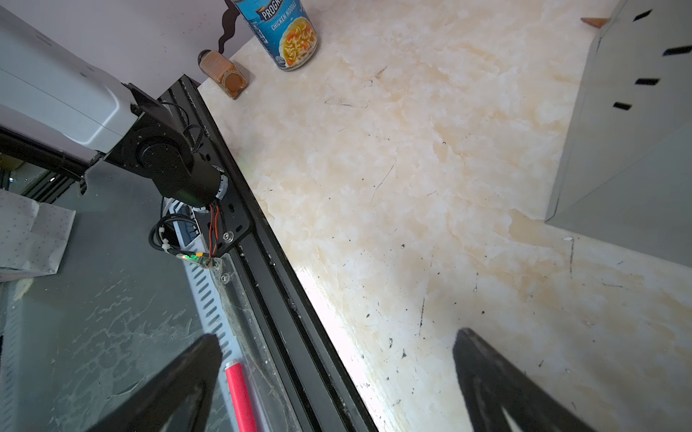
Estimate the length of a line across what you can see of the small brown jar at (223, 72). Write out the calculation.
Real size ≈ 10.8 cm
Endpoints: (201, 51), (242, 90)
Apparent size = √((242 − 201)² + (90 − 51)²) = 57 px
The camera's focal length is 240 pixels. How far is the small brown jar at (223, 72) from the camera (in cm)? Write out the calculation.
Depth = focal length × real size / apparent size = 240 × 10.8 / 57 = 45.5 cm
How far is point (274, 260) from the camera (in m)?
0.308
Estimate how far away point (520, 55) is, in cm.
29.0
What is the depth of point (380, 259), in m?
0.266
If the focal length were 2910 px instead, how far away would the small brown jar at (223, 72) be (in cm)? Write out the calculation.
Depth = focal length × real size / apparent size = 2910 × 10.8 / 57 = 551.4 cm
